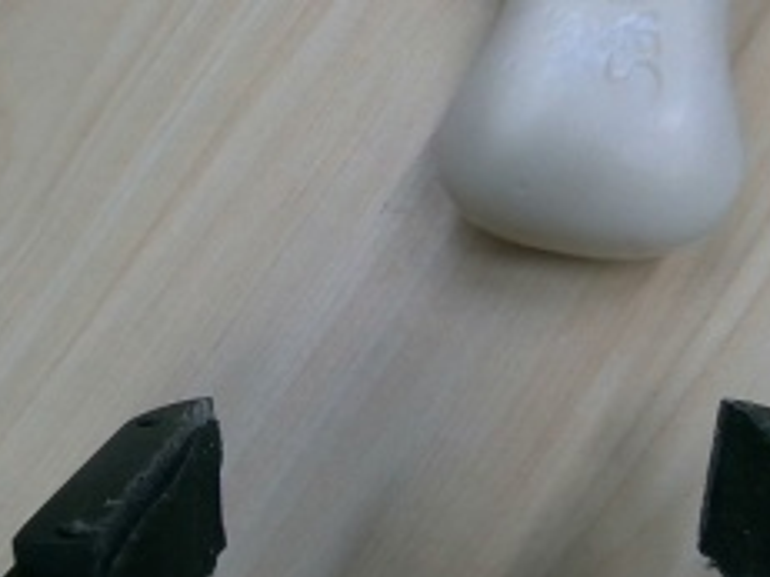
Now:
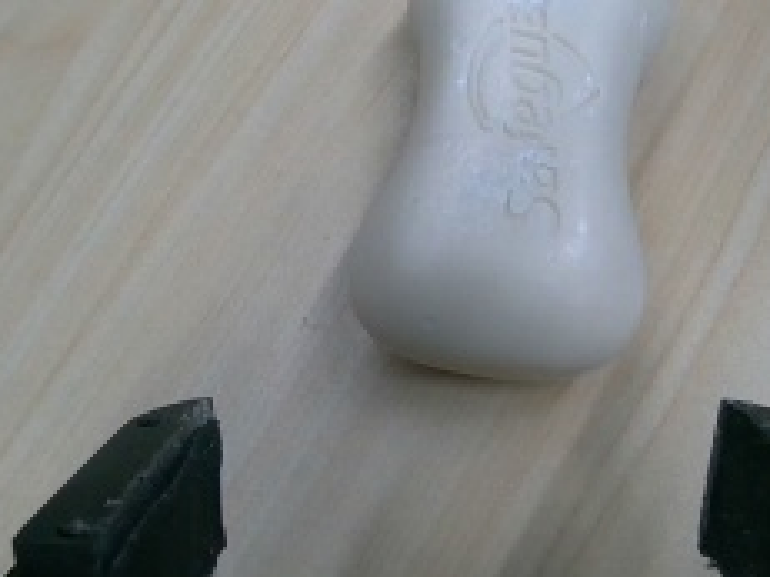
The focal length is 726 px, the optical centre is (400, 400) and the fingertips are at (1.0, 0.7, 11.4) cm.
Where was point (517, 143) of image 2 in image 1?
[619, 9]
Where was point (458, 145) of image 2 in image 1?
[558, 10]
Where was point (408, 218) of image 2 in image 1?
[504, 83]
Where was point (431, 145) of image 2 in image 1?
[528, 12]
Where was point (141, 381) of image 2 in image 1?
[221, 261]
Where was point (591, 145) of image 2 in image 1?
[695, 10]
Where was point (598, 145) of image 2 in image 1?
[702, 11]
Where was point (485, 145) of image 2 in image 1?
[586, 9]
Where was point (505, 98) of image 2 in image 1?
out of view
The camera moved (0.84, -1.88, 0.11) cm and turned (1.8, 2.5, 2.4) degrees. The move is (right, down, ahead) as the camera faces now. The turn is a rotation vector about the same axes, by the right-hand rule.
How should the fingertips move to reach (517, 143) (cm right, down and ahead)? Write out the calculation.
In image 1: (619, 9)
Lens distortion: small
Without the rotation = (619, 9) rotated by (-1.8, -2.5, -2.4) degrees = (566, 34)
Parallax in y = 34 - 143 = -109 px
Pixels from centre = 34 - 400 = -366 px
Depth = (focal length * move down - pixels from centre * move ahead) / parallax = (726 * (-1.88) - (-366) * 0.11) / (-109) = (-1364.88 - (-40.26)) / (-109) = -1324.62 / (-109) = 12.2 cm
Right of the camera = (x - centre x) * depth / focal length = (517 - 400) * 12.2 / 726 = 2.0 cm
Down from the camera = (y - centre y) * depth / focal length = (143 - 400) * 12.2 / 726 = -4.3 cm
Offset = (right, down, depth) - fingertips = (2.0, -4.3, 12.2) - (1.0, 0.7, 11.4) = (1.0, -5.0, 0.8) cm
Would the fingertips close on that exact spot? no
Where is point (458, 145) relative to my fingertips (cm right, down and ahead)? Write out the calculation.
In image 1: (558, 10)
Lens distortion: small
Without the rotation = (558, 10) rotated by (-1.8, -2.5, -2.4) degrees = (507, 36)
Parallax in y = 36 - 145 = -109 px
Pixels from centre = 36 - 400 = -364 px
Depth = (focal length * move down - pixels from centre * move ahead) / parallax = (726 * (-1.88) - (-364) * 0.11) / (-109) = (-1364.88 - (-40.04)) / (-109) = -1324.84 / (-109) = 12.2 cm
Right of the camera = (x - centre x) * depth / focal length = (458 - 400) * 12.2 / 726 = 1.0 cm
Down from the camera = (y - centre y) * depth / focal length = (145 - 400) * 12.2 / 726 = -4.3 cm
Offset = (right, down, depth) - fingertips = (1.0, -4.3, 12.2) - (1.0, 0.7, 11.4) = (0.0, -5.0, 0.8) cm
Would the fingertips close on that exact spot? no
